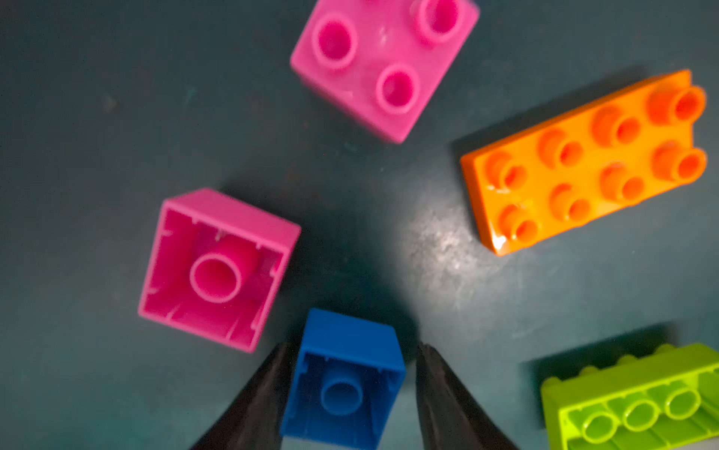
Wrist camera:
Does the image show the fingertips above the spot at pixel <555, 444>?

Yes.

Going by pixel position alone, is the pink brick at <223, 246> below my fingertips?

No.

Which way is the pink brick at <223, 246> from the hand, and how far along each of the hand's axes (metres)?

You'd move 0.04 meters to the left, 0.05 meters up and 0.01 meters back.

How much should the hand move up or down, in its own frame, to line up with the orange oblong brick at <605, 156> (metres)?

The TCP, moving up or down in the gripper's own frame to center on the orange oblong brick at <605, 156>, needs to go 0.07 meters up.

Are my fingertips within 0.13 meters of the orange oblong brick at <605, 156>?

yes

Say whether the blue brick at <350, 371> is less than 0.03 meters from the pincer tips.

yes

